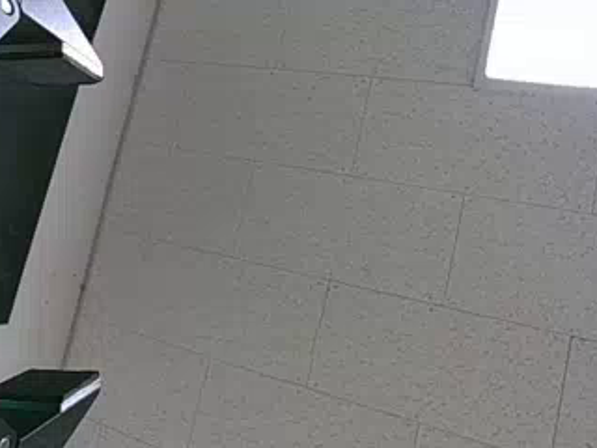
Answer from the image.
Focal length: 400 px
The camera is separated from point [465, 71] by 1.103m.
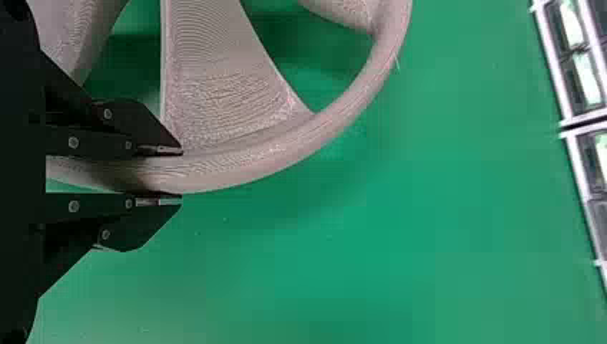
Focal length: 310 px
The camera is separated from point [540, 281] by 0.355m.
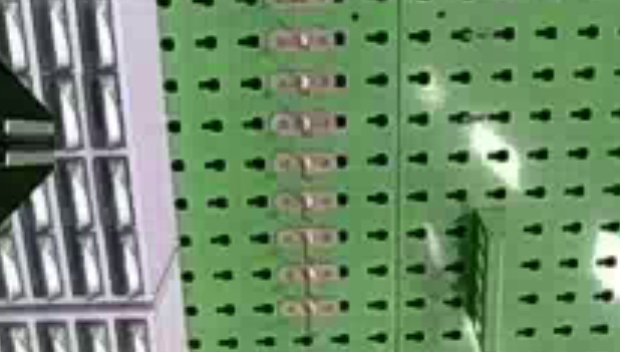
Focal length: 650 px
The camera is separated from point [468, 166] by 0.802m.
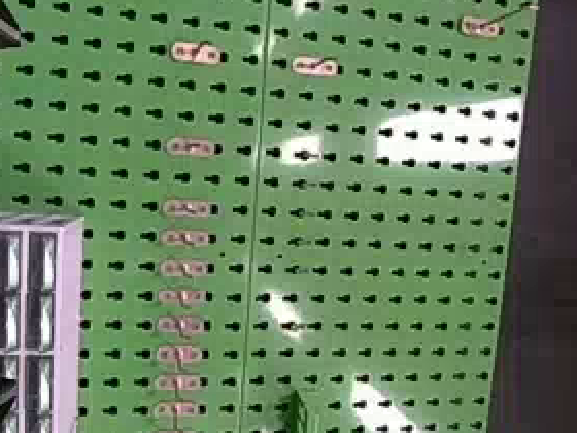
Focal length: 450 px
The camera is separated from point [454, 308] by 0.879m.
